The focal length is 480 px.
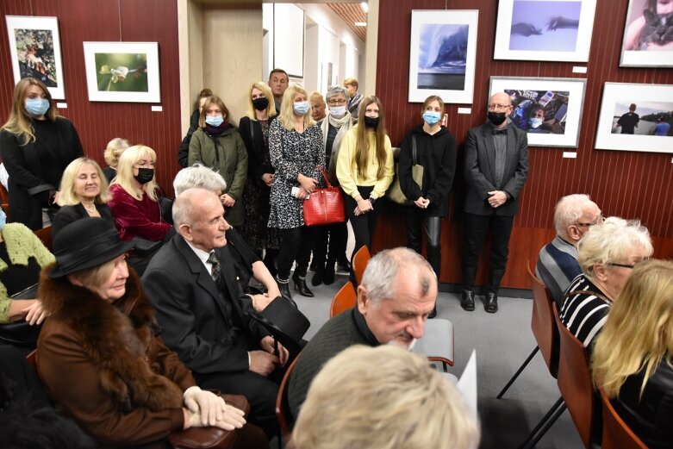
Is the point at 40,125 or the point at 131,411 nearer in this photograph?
the point at 131,411

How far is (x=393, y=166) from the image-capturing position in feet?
14.4

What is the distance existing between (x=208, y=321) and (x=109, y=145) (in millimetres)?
3205

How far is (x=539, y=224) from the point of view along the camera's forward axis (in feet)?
14.9

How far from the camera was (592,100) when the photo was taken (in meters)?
4.28

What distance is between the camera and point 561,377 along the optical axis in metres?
2.12

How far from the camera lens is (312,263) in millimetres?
4973

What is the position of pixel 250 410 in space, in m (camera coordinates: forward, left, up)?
(1.97, 0.36, -0.77)

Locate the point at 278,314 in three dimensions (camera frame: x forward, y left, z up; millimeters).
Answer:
(2211, 268, -420)

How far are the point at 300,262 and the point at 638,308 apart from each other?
317 centimetres

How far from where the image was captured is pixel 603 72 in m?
4.20

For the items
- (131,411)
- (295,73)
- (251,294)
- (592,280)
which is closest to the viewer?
(131,411)

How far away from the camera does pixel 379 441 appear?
0.71m

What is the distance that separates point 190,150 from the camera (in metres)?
4.32

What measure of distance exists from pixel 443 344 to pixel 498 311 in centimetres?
225

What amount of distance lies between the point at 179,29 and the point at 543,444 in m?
4.67

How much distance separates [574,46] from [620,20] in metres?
0.41

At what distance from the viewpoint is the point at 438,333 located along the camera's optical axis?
7.97ft

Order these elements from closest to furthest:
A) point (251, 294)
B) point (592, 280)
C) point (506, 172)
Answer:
point (592, 280) < point (251, 294) < point (506, 172)

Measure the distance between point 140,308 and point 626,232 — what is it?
2081 millimetres

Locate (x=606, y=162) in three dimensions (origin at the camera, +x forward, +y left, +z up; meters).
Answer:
(4.38, -2.48, 0.57)

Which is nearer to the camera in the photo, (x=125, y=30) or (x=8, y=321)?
(x=8, y=321)
